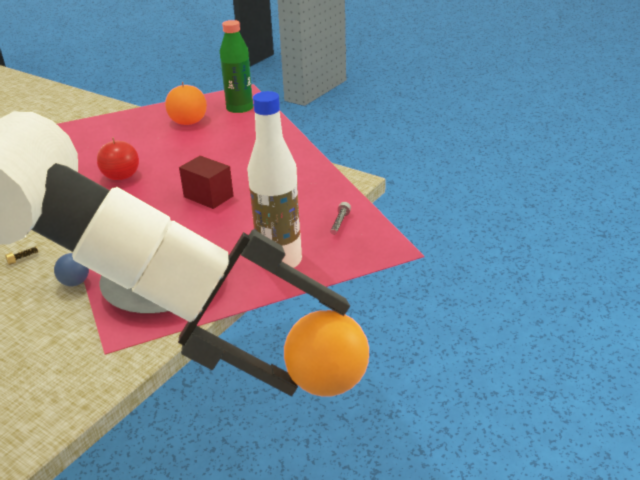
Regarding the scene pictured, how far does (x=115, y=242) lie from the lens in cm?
55.0

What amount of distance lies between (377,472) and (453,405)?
0.258 m

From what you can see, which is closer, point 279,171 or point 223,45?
point 279,171

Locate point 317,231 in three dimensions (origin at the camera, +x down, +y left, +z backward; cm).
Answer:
(-1.2, 0.4, -101.0)

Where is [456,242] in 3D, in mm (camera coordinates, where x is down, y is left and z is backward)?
(8, -414, -2176)

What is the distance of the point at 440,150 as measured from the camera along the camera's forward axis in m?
2.671

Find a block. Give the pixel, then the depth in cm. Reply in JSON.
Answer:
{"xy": [206, 181], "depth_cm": 104.7}

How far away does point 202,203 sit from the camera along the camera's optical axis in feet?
3.541

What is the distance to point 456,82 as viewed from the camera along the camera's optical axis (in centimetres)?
320.0

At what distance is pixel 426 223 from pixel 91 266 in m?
1.782

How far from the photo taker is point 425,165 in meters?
2.580

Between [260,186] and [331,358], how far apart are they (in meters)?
0.331

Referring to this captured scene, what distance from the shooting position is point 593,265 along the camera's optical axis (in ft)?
6.748

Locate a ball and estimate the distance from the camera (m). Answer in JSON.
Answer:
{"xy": [70, 271], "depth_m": 0.899}

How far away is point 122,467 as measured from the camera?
153.1 cm

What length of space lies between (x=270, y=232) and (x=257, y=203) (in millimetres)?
42

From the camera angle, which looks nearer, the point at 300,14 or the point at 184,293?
the point at 184,293

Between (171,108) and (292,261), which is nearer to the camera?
(292,261)

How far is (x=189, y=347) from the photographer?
0.598 m
